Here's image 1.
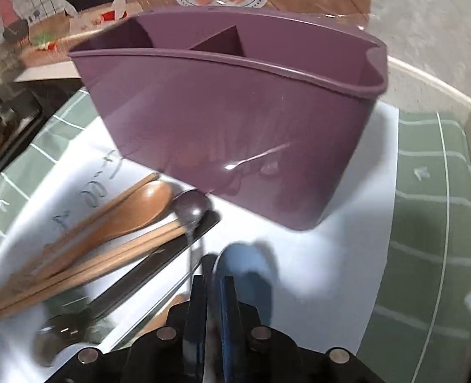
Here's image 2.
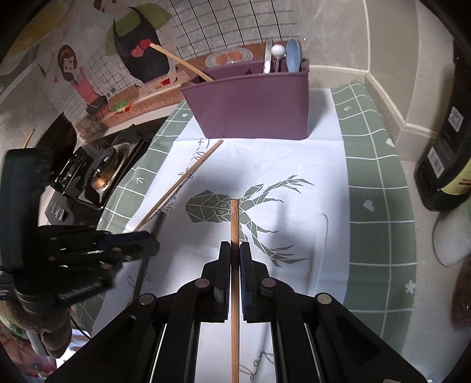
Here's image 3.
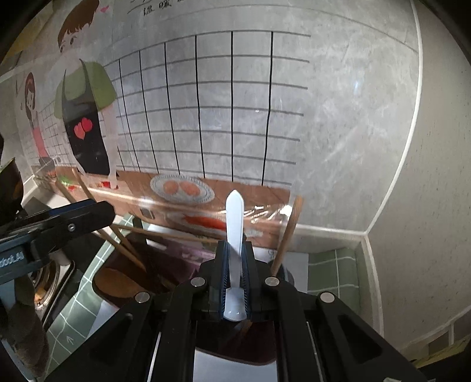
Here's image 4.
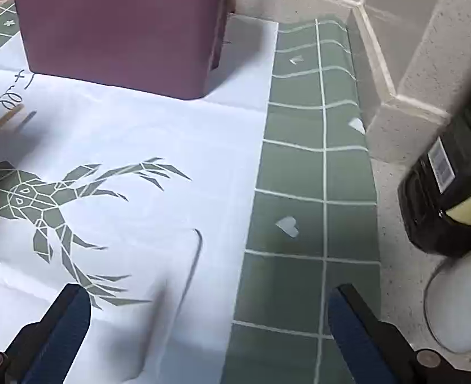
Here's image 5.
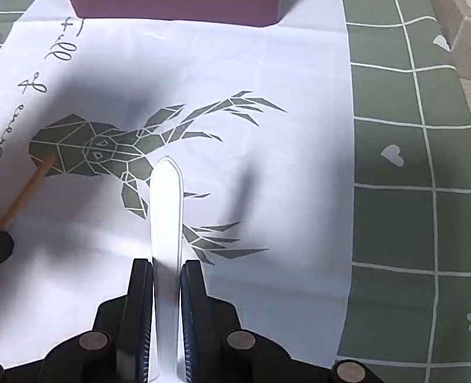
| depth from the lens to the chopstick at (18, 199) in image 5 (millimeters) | 189 |
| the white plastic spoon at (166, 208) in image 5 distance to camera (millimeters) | 113 |
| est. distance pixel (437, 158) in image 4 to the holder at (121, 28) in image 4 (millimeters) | 244 |
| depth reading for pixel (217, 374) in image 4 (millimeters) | 155 |
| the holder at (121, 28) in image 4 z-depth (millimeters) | 231 |
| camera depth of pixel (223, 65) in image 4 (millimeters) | 319 |
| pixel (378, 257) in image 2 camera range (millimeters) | 131 |
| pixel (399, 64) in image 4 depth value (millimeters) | 243 |
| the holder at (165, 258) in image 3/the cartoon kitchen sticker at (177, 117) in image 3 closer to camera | holder |
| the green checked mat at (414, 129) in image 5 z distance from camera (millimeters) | 206 |
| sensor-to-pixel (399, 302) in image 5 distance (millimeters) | 159 |
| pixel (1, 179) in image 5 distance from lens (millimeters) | 197 |
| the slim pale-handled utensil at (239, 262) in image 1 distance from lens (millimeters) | 144 |
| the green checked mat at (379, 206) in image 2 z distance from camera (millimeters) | 156 |
